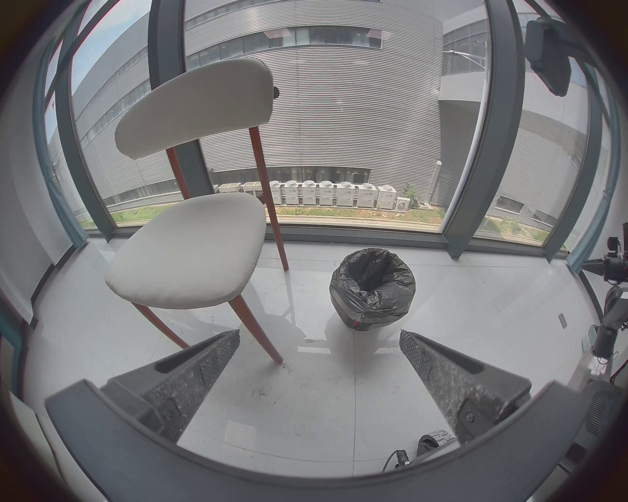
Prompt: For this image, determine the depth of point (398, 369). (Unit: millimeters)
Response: 472 mm.

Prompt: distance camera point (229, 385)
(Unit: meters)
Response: 0.437 m.

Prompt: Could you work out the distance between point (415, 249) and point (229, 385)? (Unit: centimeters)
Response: 109.7 cm.

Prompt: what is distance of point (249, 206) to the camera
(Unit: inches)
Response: 15.3 in.

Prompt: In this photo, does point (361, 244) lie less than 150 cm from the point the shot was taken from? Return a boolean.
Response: True

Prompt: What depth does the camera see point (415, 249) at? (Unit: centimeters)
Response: 90.5 cm.

